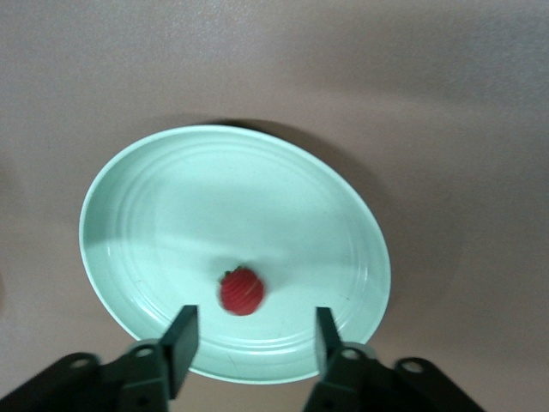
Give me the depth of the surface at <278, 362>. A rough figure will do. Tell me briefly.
10 inches from the camera.
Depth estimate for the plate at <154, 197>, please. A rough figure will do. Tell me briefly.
The camera is 8 inches from the plate at <154, 197>.
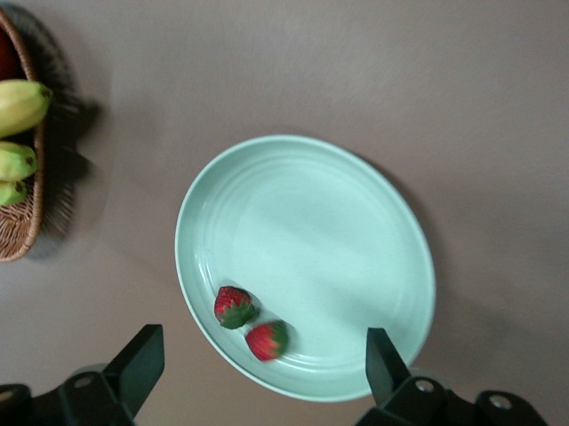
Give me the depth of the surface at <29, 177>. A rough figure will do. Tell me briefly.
13 inches from the camera.
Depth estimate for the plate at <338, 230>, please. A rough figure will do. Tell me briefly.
The camera is 10 inches from the plate at <338, 230>.
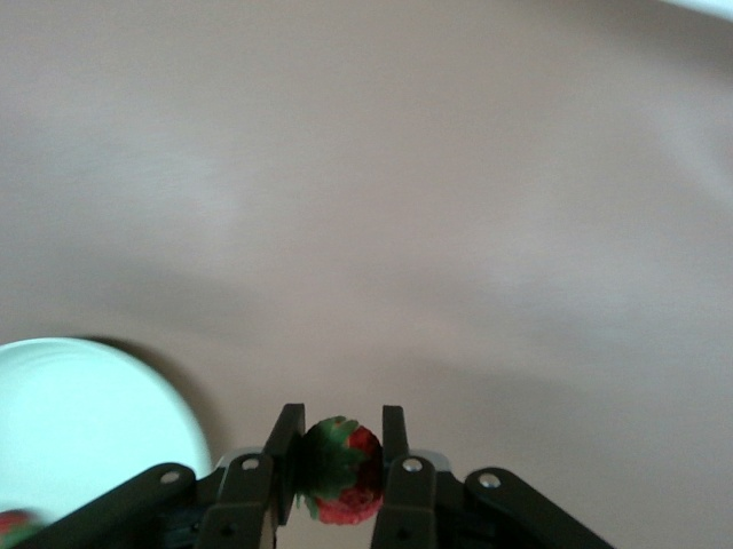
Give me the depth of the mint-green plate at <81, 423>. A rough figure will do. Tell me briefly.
13 inches from the camera.
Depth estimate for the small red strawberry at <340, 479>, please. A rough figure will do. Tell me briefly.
The camera is 5 inches from the small red strawberry at <340, 479>.
